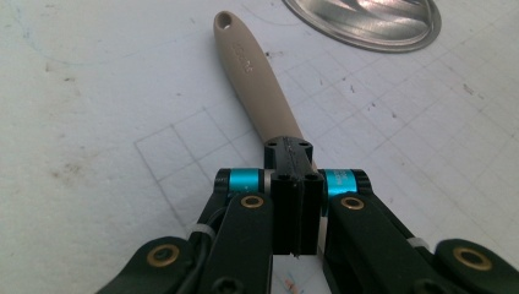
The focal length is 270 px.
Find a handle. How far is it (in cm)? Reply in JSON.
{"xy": [247, 69], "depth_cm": 14.1}
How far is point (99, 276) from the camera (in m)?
0.10
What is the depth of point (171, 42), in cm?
16.6
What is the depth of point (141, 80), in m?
0.15
